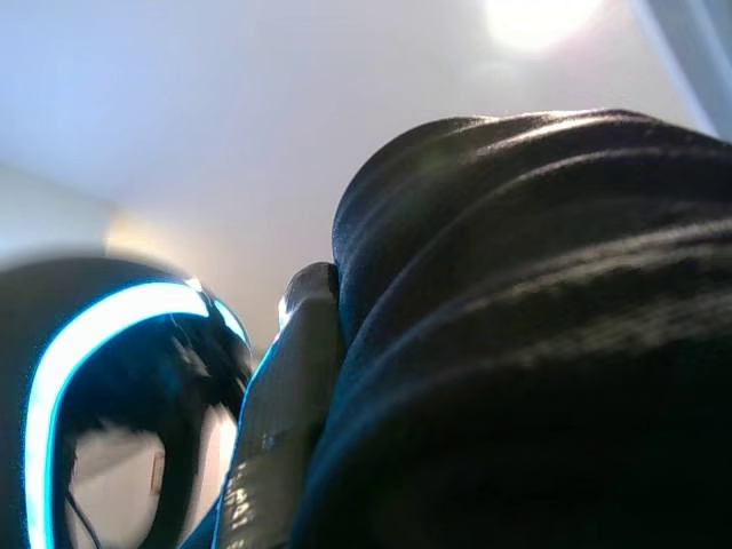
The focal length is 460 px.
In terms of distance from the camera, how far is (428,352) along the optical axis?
6.6 cm

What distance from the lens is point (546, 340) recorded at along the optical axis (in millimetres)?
55

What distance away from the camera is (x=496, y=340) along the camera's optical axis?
5.8 cm

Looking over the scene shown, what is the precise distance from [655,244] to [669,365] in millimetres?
15

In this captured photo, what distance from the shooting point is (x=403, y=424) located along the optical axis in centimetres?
6.2

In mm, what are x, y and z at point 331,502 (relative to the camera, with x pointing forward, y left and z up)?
(65, 5, -33)

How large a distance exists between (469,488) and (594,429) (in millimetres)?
17

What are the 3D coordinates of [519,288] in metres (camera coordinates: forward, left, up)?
(0.060, -0.020, -0.003)

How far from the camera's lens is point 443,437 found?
0.059 meters

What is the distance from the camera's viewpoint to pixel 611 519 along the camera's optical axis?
2.06 inches

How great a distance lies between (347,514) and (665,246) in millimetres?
55

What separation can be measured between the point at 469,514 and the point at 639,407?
0.079 ft

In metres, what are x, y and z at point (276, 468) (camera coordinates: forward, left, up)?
(0.083, 0.016, -0.036)

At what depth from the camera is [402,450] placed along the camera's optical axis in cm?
6.3

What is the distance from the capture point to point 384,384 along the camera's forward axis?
0.070 meters

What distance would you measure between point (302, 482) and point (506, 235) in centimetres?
5.2

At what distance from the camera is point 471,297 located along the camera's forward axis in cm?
6.5

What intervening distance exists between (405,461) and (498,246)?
3.3cm
